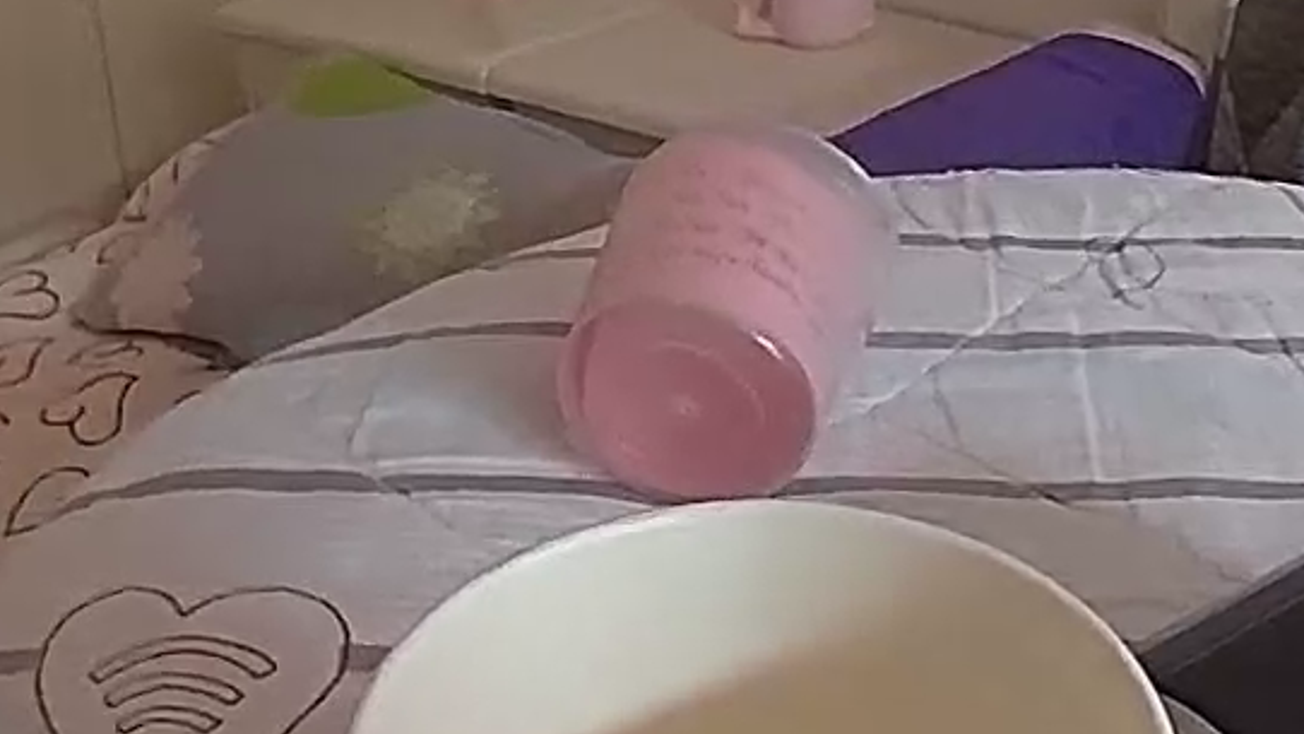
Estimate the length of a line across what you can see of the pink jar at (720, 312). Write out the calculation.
Real size ~ 5.7 cm
Edges: (596, 264), (852, 363)
Size in the image = sqrt((852 - 596)**2 + (363 - 264)**2) = 274 px
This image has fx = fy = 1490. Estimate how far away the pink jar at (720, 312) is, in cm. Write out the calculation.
Depth = focal length * real size / size in the image = 1490 * 5.7 / 274 = 31.0 cm
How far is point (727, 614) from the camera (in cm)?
15.5
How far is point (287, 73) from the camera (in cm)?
158.8
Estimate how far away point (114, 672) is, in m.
0.27
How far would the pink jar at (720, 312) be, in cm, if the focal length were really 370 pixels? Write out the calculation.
Depth = focal length * real size / size in the image = 370 * 5.7 / 274 = 7.7 cm
